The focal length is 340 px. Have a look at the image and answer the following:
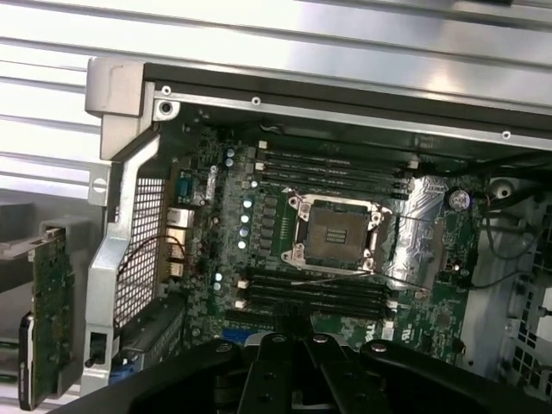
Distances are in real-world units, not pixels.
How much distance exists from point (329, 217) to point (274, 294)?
9.5 cm

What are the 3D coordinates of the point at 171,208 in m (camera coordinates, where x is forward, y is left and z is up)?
(0.312, 0.096, 0.003)

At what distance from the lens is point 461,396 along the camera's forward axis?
0.083 m

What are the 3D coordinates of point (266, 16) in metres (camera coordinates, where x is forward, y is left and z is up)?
(0.343, 0.008, 0.198)

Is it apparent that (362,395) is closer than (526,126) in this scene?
Yes

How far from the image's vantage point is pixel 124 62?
0.184 m

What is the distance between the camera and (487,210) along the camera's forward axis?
0.322 meters

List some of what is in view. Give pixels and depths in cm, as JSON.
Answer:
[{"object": "gpu", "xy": [48, 315], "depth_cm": 30.9}, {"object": "motherboard", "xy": [328, 259], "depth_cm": 33.9}]

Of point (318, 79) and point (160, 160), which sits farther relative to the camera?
point (318, 79)

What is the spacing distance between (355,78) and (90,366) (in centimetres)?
33.2

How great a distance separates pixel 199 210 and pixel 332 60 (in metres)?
0.203

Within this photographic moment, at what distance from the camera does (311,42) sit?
1.129 feet

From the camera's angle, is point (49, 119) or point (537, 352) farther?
point (49, 119)

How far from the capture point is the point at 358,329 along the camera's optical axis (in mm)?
346

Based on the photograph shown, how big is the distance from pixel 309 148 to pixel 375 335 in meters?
0.202

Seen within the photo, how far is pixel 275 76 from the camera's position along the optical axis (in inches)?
13.68

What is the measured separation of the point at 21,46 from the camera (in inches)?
13.87

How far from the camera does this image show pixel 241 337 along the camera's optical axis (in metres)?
0.349
